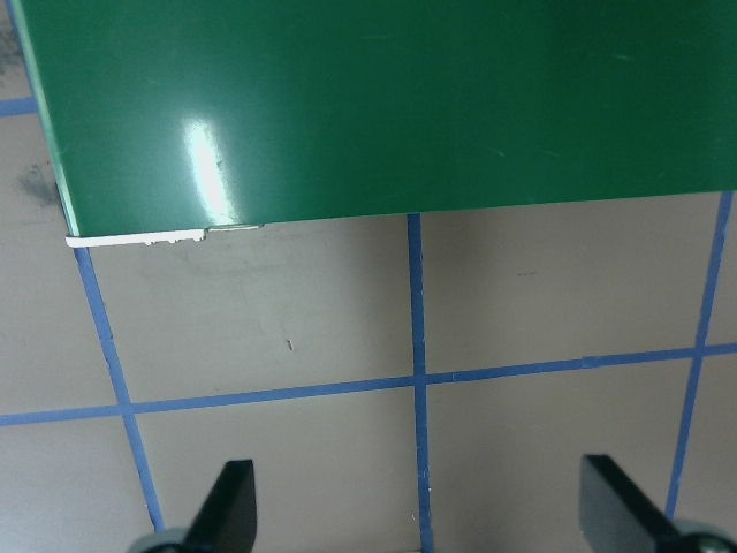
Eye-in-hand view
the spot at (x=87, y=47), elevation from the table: 0 inches.
